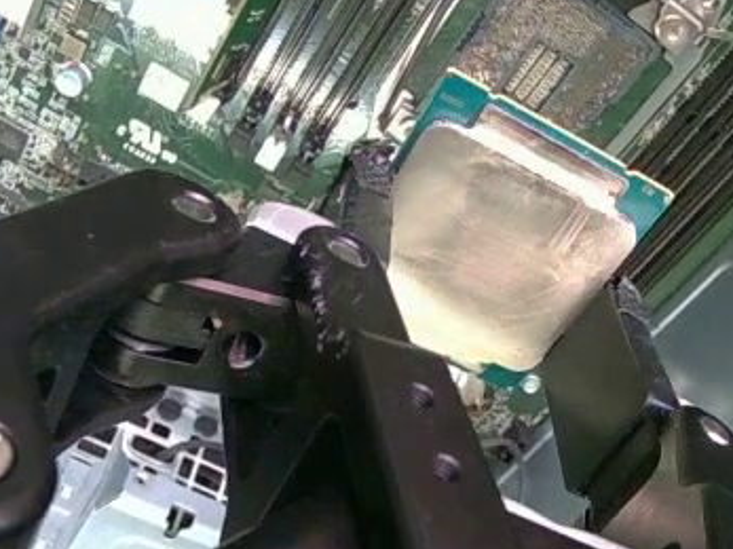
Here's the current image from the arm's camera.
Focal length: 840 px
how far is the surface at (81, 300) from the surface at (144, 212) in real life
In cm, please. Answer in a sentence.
The 3D distance between the surface at (144, 212) and the surface at (81, 300) comes to 2.0 centimeters.
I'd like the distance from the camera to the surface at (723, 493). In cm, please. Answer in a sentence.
Looking through the camera, the surface at (723, 493) is about 9.7 centimeters away.
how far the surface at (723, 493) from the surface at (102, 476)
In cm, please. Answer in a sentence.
The segment joining the surface at (723, 493) and the surface at (102, 476) has a length of 22.4 centimeters.
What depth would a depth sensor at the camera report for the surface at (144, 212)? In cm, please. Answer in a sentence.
From where the picture was taken, the surface at (144, 212) is about 10.2 centimeters away.
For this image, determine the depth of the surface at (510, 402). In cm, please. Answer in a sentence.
The surface at (510, 402) appears at a camera distance of 33.0 centimeters.
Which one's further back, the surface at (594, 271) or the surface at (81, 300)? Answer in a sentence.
Of the surface at (594, 271) and the surface at (81, 300), the more remote from the camera is the surface at (594, 271).
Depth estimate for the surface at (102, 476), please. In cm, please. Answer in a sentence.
The camera depth at the surface at (102, 476) is 27.7 centimeters.
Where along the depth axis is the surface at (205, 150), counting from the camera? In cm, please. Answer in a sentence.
From the lens, the surface at (205, 150) is about 28.2 centimeters away.
